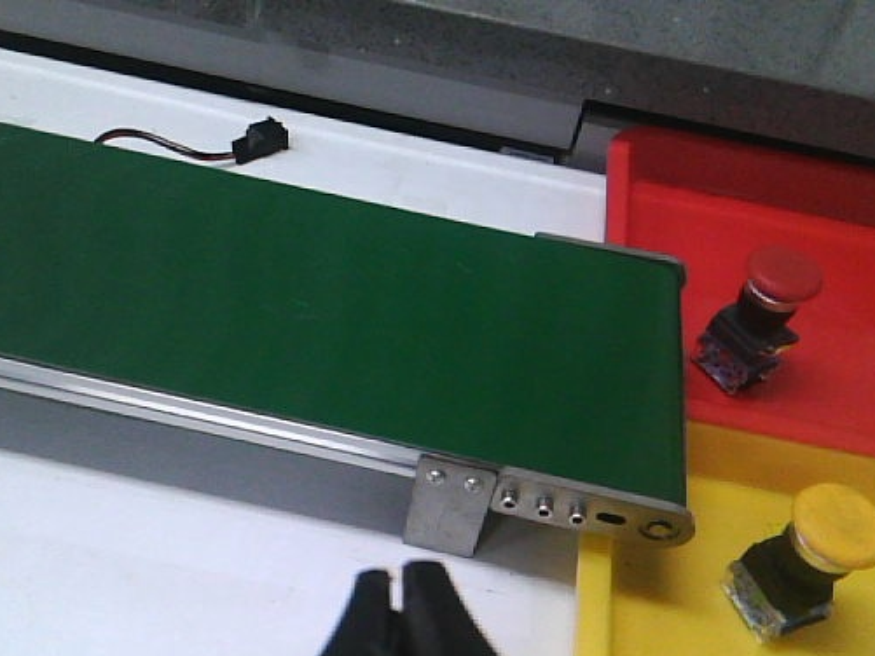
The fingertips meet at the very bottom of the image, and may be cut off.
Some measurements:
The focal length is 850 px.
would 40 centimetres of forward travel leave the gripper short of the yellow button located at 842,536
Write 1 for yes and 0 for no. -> 0
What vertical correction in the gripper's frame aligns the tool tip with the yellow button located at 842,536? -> Move 10 centimetres down.
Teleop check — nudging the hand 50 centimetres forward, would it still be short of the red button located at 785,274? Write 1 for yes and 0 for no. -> 0
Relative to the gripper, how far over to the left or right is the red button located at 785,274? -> Should be 19 centimetres right.
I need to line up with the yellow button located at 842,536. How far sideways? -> 17 centimetres right, more or less.
